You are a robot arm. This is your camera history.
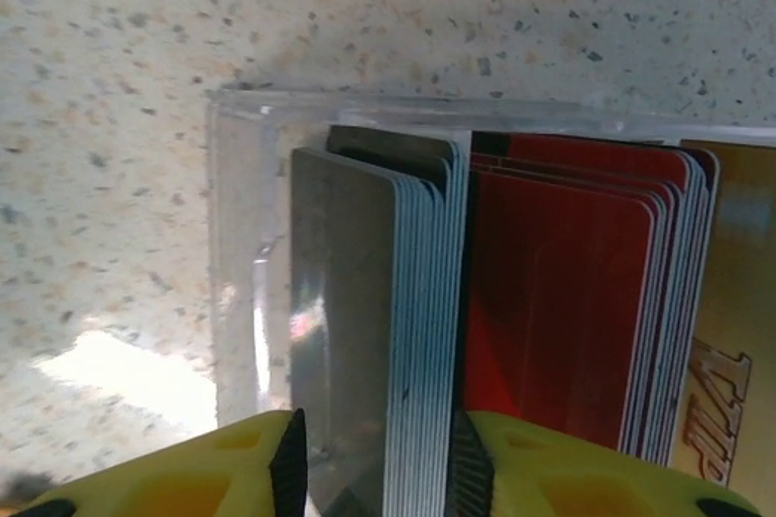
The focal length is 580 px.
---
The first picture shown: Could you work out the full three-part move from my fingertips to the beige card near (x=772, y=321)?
65 mm right, 15 mm up and 11 mm forward
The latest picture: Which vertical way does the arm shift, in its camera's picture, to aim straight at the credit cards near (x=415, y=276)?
up
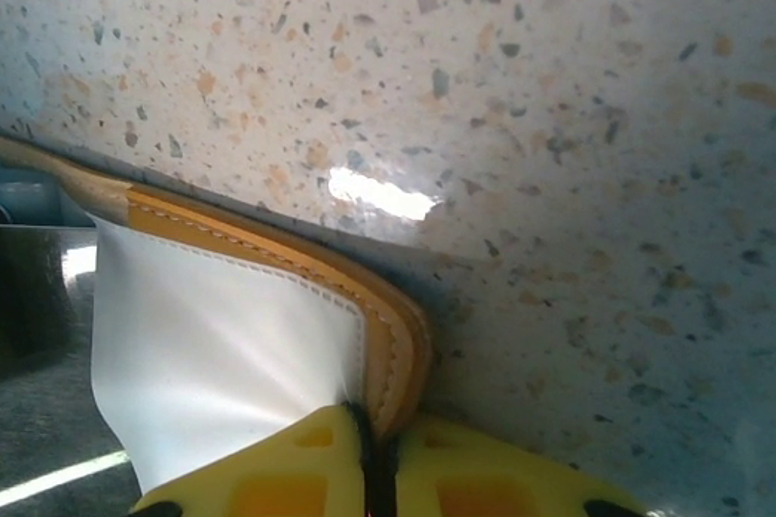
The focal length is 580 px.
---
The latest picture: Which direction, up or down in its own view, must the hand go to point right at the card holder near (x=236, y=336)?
up
